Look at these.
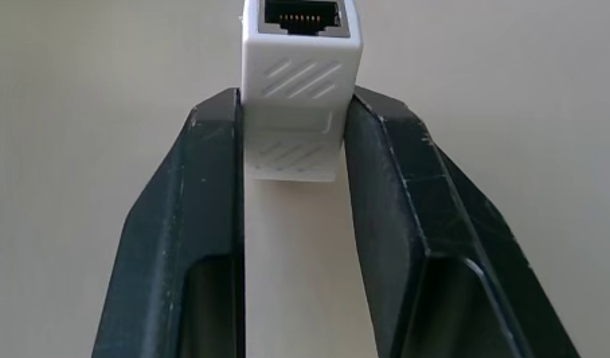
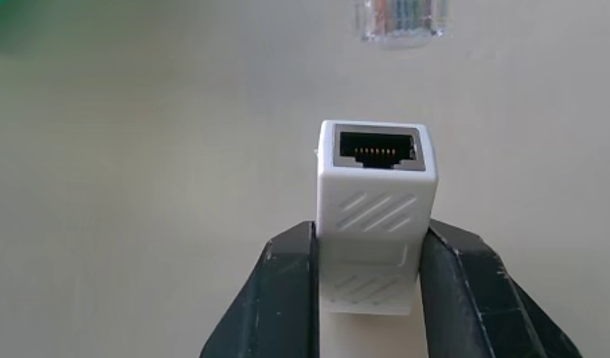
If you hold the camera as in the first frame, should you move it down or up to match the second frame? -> Up
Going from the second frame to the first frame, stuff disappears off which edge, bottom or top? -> Top
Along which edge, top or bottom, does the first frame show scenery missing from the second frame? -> Bottom
